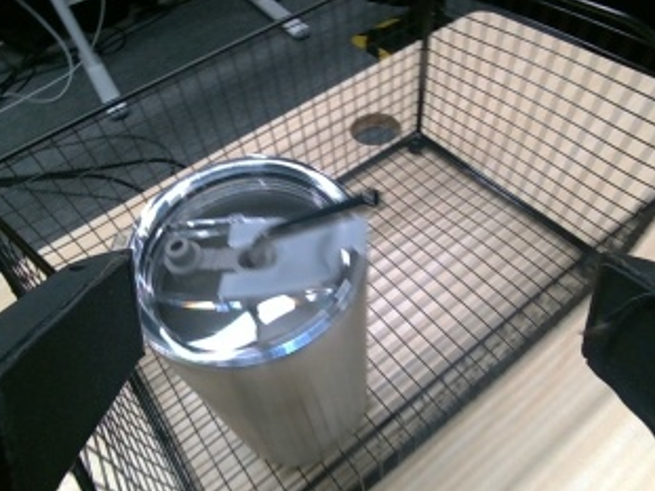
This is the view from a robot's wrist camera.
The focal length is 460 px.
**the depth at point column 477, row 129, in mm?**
roughly 438 mm

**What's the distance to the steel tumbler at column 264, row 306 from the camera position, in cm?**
roughly 14.7 cm

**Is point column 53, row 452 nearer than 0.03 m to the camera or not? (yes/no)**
no

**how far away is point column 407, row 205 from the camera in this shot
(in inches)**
roughly 15.3 in

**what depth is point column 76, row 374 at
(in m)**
roughly 0.070 m

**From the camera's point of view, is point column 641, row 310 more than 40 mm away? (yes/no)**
yes

